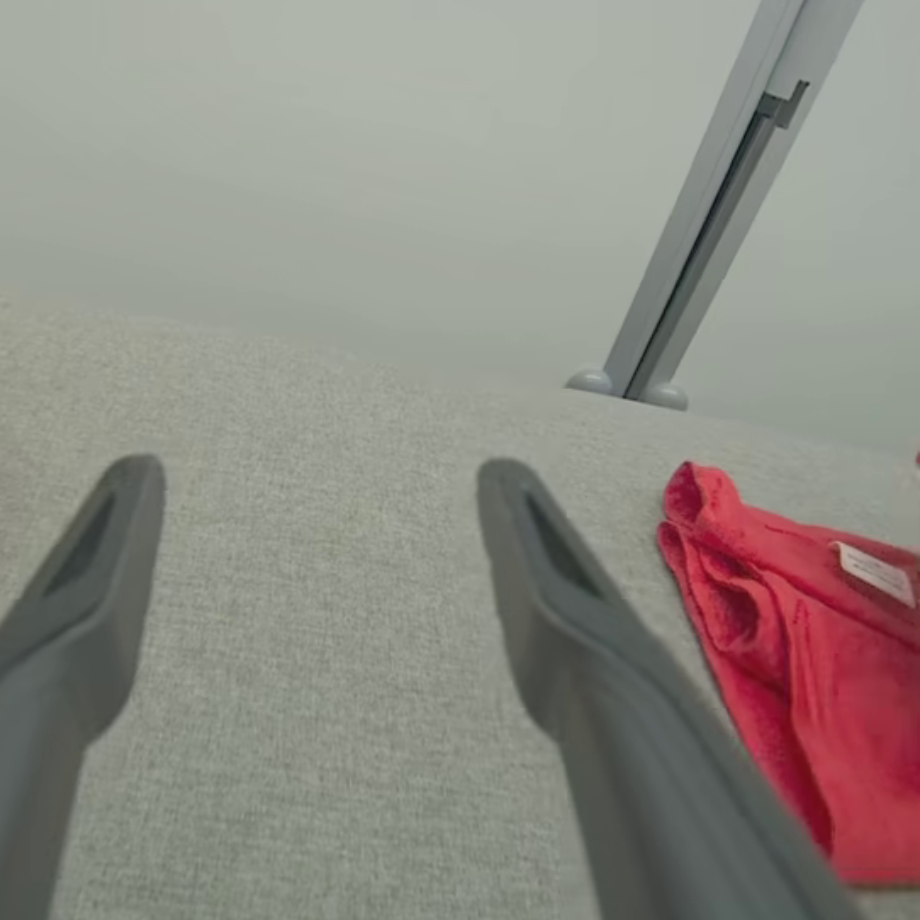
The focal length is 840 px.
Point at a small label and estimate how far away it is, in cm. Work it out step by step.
Position in the image: (859, 562)
Edge pixels: (837, 551), (913, 593)
Size in pixels = sqrt((913 - 837)^2 + (593 - 551)^2) = 87 px
Real size ≈ 3.0 cm
Distance = focal length * real size / size in pixels = 840 * 3.0 / 87 = 29.0 cm
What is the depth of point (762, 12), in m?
0.576
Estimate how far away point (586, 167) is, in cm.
64.0
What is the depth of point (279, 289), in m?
0.708
